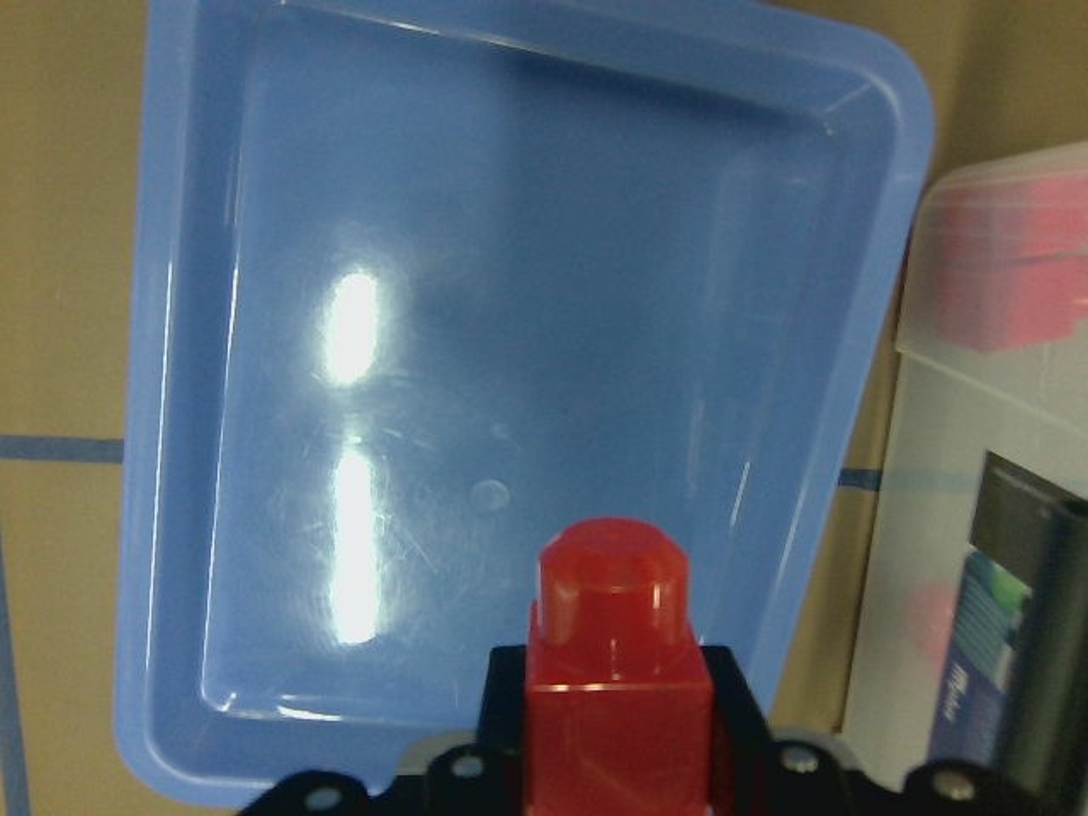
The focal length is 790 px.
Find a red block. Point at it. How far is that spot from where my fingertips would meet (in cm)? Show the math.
Where the fingertips would meet: pixel (609, 693), depth ~ 16.0 cm
Red block: pixel (612, 663), depth ~ 13.8 cm
Ahead = object depth - fingertip depth = 13.8 - 16.0 = -2.2 cm
Right of the fingertips ~ -0.1 cm
Down from the fingertips ~ -1.3 cm
Distance = sqrt(ahead**2 + right**2 + down**2) = sqrt((-2.2)**2 + (-0.1)**2 + (-1.3)**2) = 2.6 cm
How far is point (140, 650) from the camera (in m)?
0.305
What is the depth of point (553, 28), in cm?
26.9
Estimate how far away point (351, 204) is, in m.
0.294
